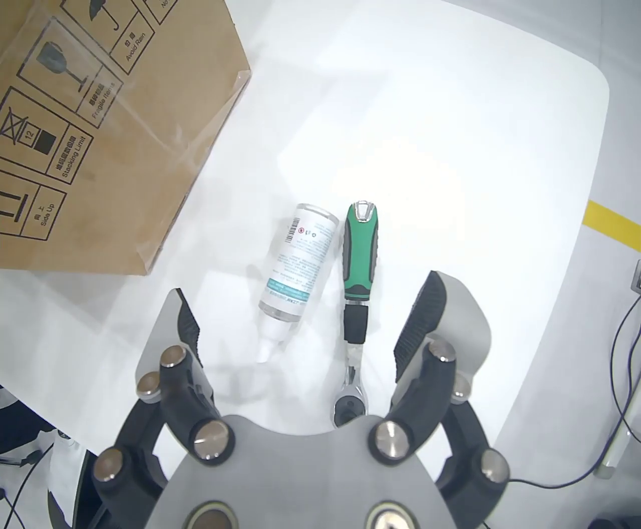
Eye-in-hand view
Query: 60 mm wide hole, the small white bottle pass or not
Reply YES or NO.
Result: YES.
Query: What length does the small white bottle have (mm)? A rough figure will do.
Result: Looks like 139 mm.
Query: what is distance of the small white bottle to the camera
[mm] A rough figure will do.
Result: About 195 mm from the camera.
